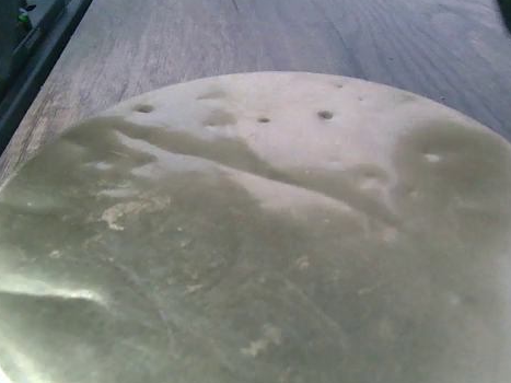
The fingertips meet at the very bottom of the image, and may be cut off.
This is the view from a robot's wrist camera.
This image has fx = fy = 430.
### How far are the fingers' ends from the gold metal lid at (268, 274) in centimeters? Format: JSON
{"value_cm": 5.1}

